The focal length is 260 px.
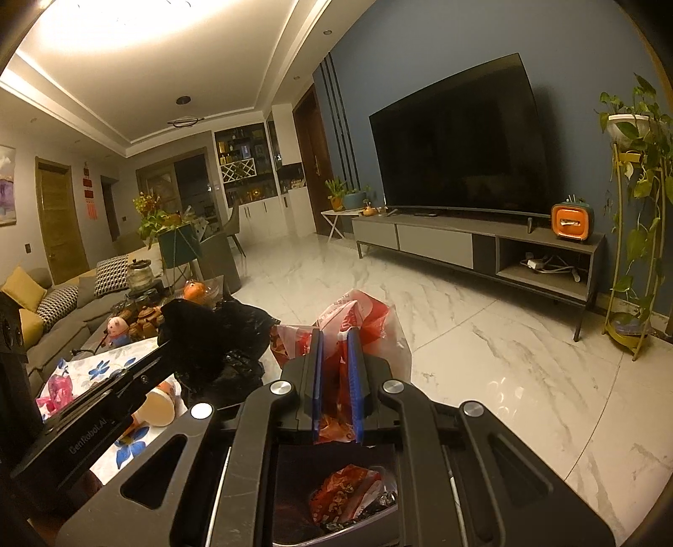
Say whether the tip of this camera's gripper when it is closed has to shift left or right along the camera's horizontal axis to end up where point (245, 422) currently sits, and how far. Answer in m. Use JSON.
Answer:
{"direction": "left", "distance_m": 0.027}

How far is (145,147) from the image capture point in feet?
11.401

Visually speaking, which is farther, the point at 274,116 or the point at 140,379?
the point at 274,116

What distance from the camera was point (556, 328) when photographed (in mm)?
808

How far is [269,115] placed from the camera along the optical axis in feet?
13.129

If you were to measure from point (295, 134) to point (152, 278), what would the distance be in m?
3.948

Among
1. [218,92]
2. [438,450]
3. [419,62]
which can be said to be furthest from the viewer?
[218,92]

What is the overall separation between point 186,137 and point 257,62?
2.375 meters

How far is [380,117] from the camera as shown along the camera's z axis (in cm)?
176.0

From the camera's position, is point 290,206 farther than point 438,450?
Yes

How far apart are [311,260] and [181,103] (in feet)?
10.615

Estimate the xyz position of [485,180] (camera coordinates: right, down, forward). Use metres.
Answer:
(0.816, -0.517, 1.177)

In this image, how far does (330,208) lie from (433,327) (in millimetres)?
3068

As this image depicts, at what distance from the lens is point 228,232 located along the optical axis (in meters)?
3.507

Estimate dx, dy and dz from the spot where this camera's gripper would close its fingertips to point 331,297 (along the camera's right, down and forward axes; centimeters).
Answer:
(-2.9, 10.7, 156.0)

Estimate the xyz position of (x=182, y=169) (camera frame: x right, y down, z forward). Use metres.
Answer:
(-3.022, -2.100, 4.196)

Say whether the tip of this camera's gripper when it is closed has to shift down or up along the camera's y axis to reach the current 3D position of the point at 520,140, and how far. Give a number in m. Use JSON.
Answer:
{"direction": "up", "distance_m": 0.676}

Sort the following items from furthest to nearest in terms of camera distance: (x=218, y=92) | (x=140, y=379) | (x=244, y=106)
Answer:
(x=244, y=106) → (x=218, y=92) → (x=140, y=379)

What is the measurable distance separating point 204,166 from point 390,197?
408.6cm

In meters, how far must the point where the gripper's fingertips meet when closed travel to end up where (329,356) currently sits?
0.018

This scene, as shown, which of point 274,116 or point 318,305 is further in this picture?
point 274,116

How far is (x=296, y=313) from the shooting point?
1.559 metres

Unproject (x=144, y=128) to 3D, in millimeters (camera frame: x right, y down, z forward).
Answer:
(-3253, -2507, 3002)

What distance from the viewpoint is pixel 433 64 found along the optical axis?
4.054 feet

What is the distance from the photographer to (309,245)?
11.436 ft

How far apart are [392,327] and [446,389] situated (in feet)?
2.602

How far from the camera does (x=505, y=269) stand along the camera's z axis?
1.050 meters
